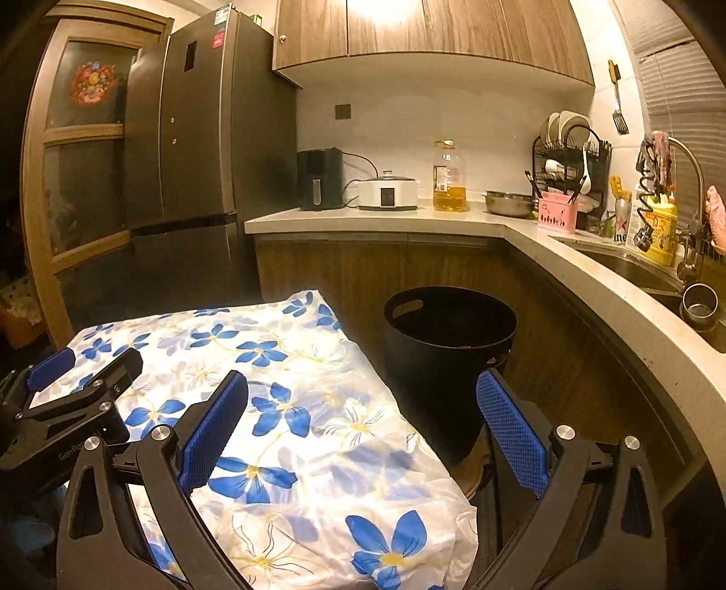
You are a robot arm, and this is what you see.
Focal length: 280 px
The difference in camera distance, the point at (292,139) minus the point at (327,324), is 769 mm.
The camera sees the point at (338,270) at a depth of 1041 mm.
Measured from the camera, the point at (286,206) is 1354 mm away.
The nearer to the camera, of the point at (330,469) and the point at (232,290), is the point at (330,469).
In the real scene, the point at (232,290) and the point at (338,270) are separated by 428 mm, point to point.
